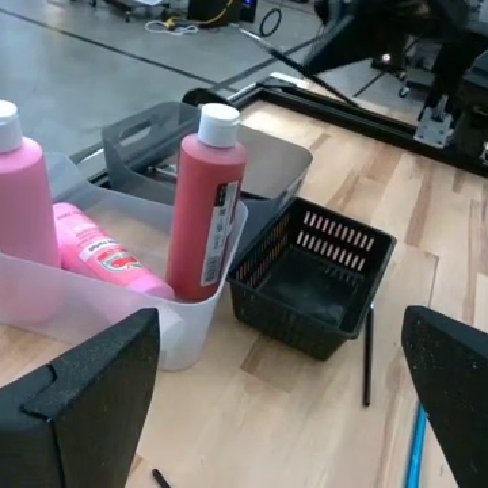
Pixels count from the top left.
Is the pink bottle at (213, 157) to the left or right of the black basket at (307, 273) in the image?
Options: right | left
left
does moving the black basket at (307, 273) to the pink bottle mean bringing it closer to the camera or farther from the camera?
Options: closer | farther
closer
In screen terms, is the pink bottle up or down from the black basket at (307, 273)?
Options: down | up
up
